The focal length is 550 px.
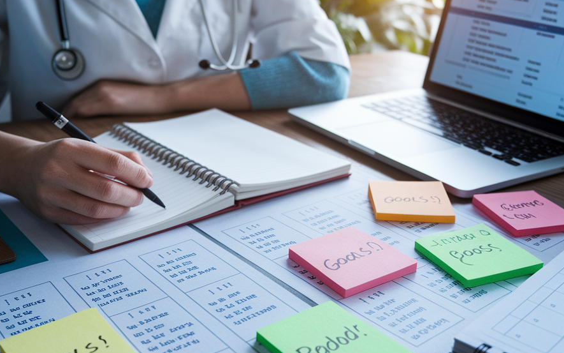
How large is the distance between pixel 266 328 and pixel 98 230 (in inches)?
9.9

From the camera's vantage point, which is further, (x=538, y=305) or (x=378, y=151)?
(x=378, y=151)

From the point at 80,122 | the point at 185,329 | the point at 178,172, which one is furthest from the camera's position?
the point at 80,122

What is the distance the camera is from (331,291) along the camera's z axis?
0.53 metres

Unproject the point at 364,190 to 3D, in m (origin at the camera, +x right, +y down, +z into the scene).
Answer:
(0.11, 0.02, 0.76)

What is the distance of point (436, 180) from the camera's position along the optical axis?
2.48ft

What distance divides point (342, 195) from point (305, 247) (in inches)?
6.8

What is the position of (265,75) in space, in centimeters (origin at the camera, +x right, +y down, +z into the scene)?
(-3, -20, 107)

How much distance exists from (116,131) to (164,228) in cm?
30

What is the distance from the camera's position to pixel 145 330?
1.51 ft

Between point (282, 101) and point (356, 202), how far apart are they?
407 mm

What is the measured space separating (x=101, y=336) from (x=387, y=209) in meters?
0.38

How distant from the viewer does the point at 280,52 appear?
1182mm

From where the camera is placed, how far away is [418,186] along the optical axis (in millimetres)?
733

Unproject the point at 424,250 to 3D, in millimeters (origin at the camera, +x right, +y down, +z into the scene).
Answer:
(152, 79, 596)

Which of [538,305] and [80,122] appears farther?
[80,122]

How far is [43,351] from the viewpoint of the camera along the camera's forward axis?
412 mm

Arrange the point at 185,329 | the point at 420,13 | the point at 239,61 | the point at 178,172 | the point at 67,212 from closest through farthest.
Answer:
the point at 185,329 < the point at 67,212 < the point at 178,172 < the point at 239,61 < the point at 420,13

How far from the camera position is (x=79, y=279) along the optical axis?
53 cm

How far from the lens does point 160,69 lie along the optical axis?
3.58 ft

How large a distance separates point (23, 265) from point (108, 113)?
501mm

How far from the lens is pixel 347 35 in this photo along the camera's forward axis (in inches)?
87.0

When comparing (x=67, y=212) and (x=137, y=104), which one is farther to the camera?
(x=137, y=104)
